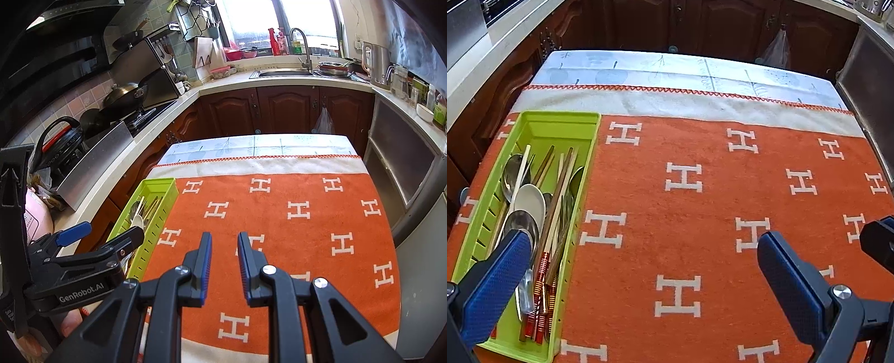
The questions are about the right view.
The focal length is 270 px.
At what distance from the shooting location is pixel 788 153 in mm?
392

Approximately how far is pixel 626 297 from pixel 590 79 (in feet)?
1.249

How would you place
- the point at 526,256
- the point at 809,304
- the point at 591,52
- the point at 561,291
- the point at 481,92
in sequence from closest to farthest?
1. the point at 809,304
2. the point at 526,256
3. the point at 561,291
4. the point at 481,92
5. the point at 591,52

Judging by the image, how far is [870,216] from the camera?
1.116 ft

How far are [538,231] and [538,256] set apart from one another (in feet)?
0.098

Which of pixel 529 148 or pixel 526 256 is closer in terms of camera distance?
pixel 526 256

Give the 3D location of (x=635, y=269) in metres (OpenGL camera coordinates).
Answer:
(-0.035, -0.093, -0.274)

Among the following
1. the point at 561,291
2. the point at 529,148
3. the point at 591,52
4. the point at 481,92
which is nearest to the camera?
the point at 561,291

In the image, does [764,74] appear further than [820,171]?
Yes

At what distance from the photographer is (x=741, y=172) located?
36.1 cm

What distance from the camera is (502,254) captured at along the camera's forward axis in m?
0.086

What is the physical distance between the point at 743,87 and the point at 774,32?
2.089 ft

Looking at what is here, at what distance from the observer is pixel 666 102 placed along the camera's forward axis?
0.426 m

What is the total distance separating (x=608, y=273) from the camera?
26.7cm

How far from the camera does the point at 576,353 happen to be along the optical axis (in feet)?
0.702

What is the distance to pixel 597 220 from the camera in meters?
0.300

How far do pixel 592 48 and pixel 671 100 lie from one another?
2.327 feet

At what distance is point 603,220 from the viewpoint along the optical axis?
30.1 centimetres

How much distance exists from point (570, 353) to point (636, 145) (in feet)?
0.897

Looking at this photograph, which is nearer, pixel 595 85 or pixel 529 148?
pixel 529 148

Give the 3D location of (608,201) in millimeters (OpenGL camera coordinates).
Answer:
(-72, -24, -316)

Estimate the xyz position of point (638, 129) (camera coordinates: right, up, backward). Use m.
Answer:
(-0.046, 0.075, -0.387)

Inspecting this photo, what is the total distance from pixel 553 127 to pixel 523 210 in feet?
0.444
